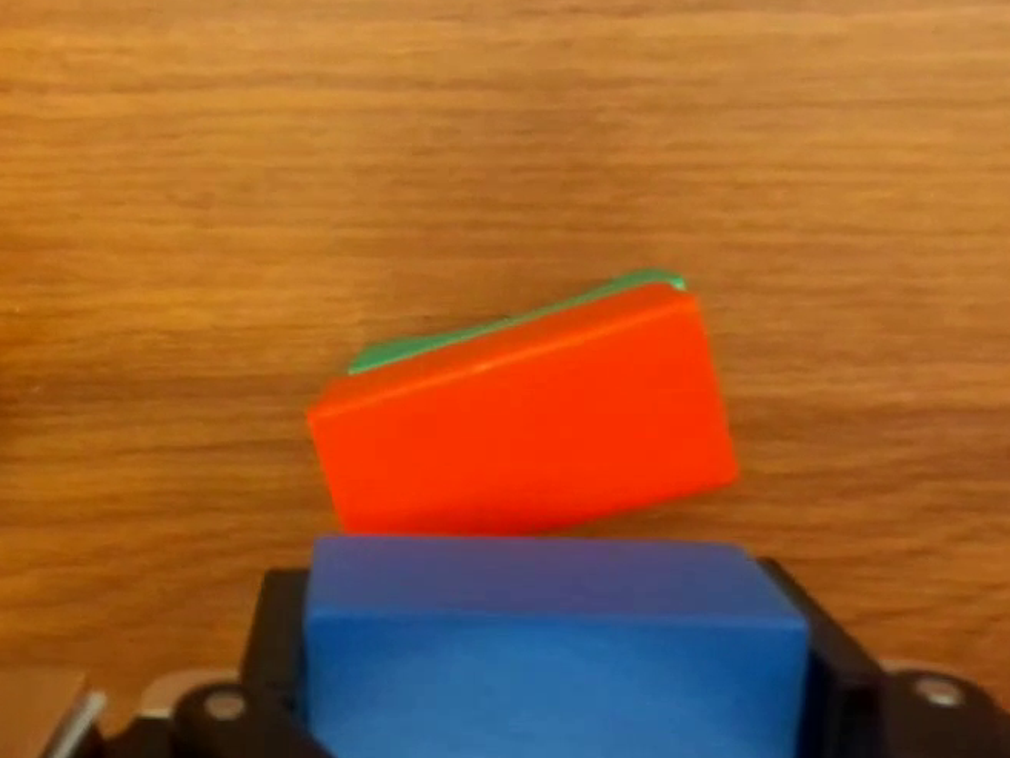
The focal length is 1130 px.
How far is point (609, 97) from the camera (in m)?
0.21
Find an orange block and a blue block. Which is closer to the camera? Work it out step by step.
Orange block: pixel (532, 420), depth: about 17.1 cm
Blue block: pixel (555, 723), depth: about 14.2 cm
Depths: 14.2 < 17.1
Closer to the camera: blue block
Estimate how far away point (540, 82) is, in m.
0.21
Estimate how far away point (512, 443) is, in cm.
17.2
